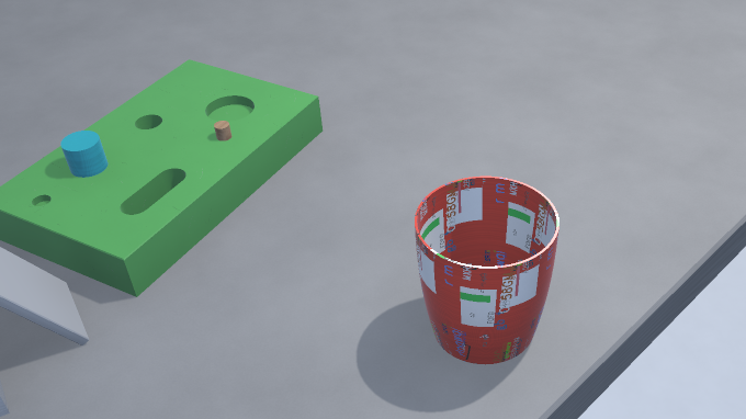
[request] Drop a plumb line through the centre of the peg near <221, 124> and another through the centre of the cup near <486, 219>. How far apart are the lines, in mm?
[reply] 188
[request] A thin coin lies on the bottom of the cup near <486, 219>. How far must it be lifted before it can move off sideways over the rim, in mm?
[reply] 62
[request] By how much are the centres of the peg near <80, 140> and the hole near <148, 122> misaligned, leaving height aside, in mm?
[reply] 48
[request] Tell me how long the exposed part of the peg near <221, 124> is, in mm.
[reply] 8
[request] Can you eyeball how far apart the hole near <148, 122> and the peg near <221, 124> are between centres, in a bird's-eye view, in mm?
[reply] 49
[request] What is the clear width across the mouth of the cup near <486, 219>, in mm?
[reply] 59
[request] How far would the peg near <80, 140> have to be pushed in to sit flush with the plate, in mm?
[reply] 17
